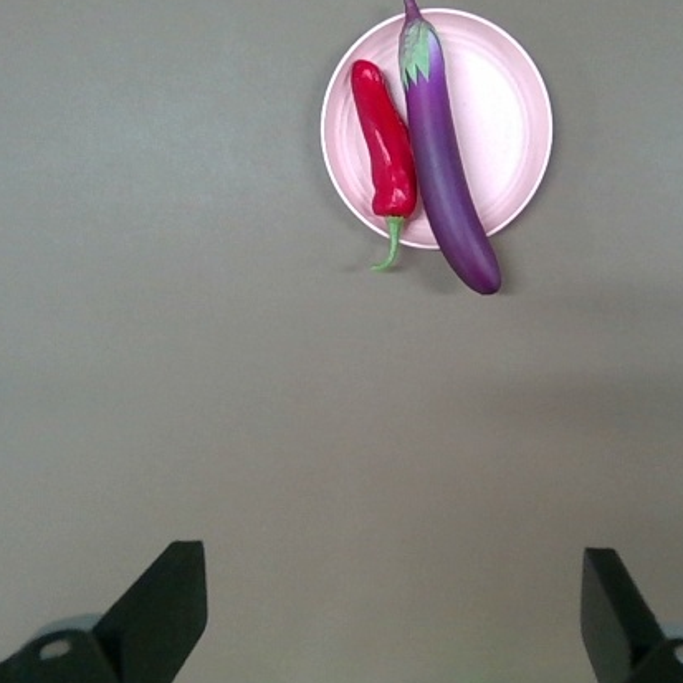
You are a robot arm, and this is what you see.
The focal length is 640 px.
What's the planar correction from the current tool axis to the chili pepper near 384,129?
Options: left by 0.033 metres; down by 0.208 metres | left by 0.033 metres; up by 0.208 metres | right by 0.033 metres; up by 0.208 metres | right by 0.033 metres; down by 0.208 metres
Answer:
left by 0.033 metres; up by 0.208 metres
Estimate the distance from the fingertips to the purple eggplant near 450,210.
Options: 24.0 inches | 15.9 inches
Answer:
15.9 inches
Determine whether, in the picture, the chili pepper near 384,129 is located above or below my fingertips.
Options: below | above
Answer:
above
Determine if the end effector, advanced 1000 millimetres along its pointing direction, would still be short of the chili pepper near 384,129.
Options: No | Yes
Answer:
No
